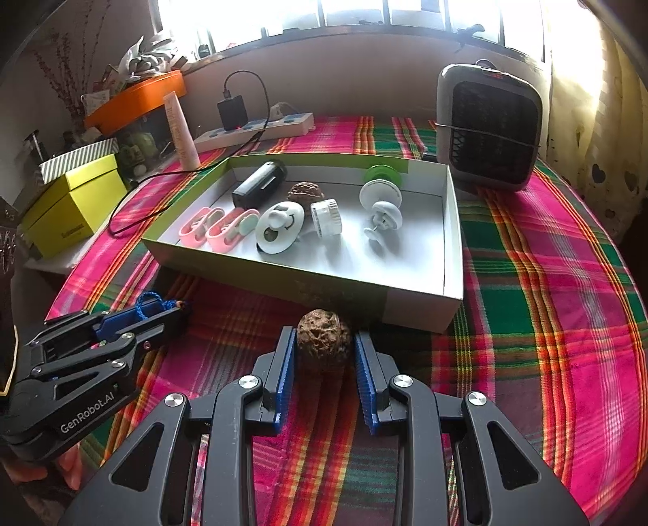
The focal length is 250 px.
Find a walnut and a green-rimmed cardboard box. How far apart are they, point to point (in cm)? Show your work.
Walnut: at (322, 335), depth ≈ 10.8 cm
Green-rimmed cardboard box: at (406, 280), depth ≈ 15.6 cm
Offset in the image plane ≈ 5.9 cm
Depth offset = 15.6 - 10.8 = 4.8 cm
Straight-line distance = √(offset in the image plane² + depth offset²) = √(5.9² + 4.8²) = 7.6 cm
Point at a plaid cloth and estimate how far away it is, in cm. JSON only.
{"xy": [505, 347], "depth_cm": 11.3}
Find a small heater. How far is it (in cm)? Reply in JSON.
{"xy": [489, 114], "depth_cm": 16.0}
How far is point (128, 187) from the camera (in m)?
0.39
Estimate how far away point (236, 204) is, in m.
0.22
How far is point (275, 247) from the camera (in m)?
0.18
